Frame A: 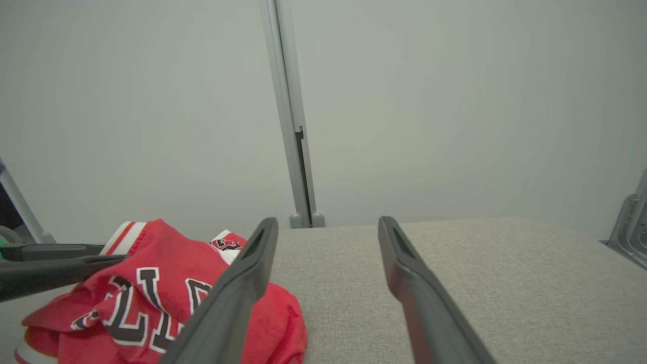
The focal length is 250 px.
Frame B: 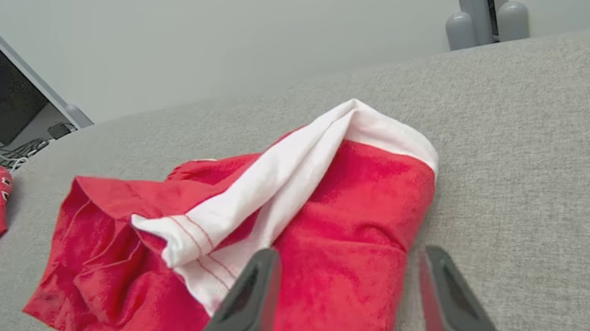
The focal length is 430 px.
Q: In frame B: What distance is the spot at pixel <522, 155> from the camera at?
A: About 8.1in.
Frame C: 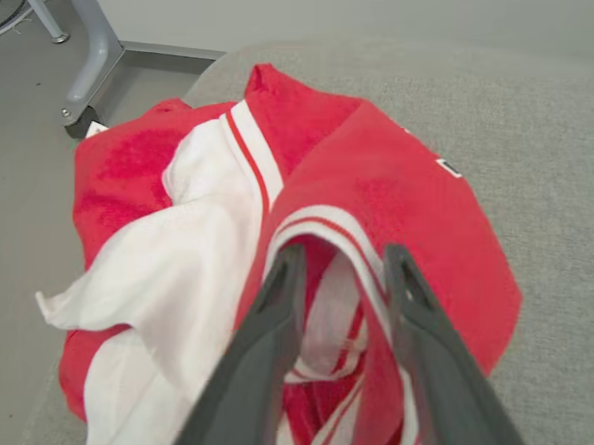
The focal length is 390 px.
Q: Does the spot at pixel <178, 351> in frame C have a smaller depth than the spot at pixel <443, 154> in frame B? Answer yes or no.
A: Yes.
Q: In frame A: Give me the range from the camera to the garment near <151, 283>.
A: About 6.6in.
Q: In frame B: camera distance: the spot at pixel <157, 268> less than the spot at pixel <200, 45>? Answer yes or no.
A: Yes.
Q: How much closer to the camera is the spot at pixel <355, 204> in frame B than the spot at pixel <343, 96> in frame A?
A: 18.1in.
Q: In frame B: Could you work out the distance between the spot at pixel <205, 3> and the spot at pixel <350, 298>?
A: About 27.2in.
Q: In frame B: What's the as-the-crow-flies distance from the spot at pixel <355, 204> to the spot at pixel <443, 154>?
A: About 3.2in.
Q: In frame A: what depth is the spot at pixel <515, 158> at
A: About 26.3in.
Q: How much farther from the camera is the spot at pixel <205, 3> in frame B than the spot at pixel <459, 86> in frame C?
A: 19.1in.
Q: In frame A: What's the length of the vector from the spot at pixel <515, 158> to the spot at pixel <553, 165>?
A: About 4.3in.
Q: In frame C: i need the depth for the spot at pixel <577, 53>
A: About 21.2in.
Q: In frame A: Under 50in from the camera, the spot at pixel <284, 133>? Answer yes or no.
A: Yes.
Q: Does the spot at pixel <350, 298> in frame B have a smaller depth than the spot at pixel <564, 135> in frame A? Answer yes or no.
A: Yes.
